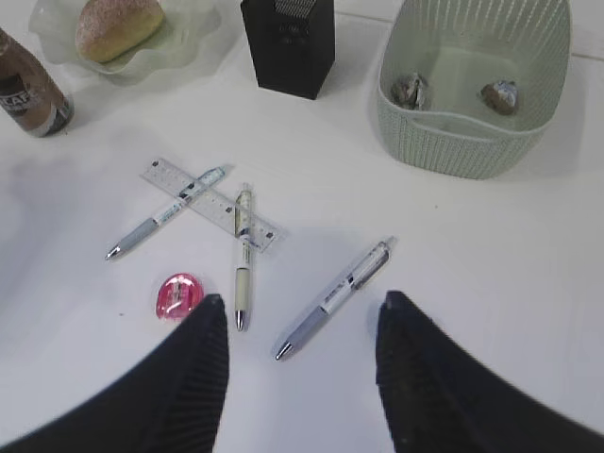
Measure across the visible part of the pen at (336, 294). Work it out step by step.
Real span ≈ 14.9 cm
Endpoints: (276, 354), (395, 237)
Span in pixels = √((395 − 276)² + (354 − 237)²) = 167 px
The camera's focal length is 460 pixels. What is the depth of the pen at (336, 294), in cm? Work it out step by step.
Distance from the camera = focal length × real span ÷ span in pixels = 460 × 14.9 ÷ 167 = 41.0 cm
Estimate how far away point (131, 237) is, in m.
0.441
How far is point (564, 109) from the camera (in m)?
0.488
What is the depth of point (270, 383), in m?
0.373
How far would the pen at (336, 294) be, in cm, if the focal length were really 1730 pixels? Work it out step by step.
Distance from the camera = focal length × real span ÷ span in pixels = 1730 × 14.9 ÷ 167 = 154.4 cm
